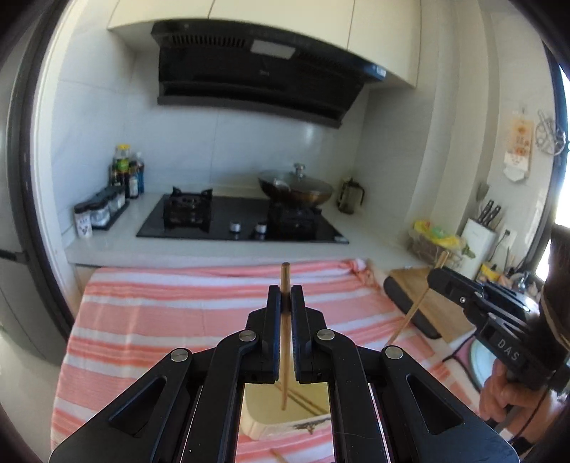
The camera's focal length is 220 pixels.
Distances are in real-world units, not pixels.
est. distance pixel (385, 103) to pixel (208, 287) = 1.142 meters
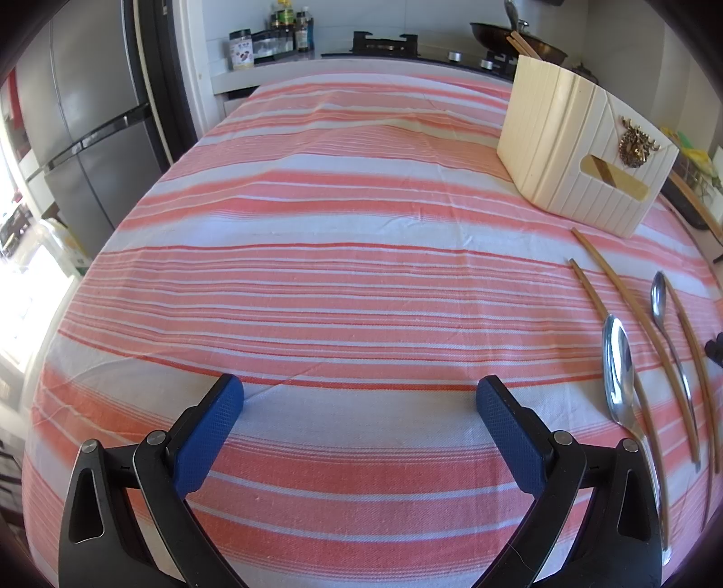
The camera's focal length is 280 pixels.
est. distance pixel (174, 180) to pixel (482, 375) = 0.311 meters
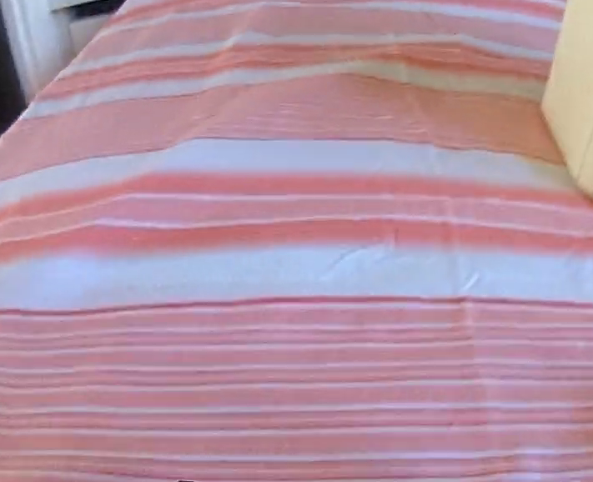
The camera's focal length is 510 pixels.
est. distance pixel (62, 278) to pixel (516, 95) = 0.291 meters
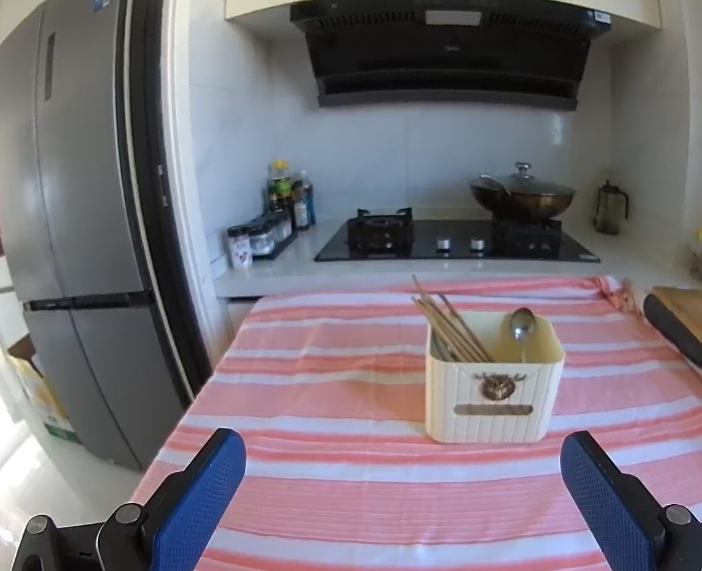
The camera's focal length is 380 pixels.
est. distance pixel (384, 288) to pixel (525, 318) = 0.410 meters
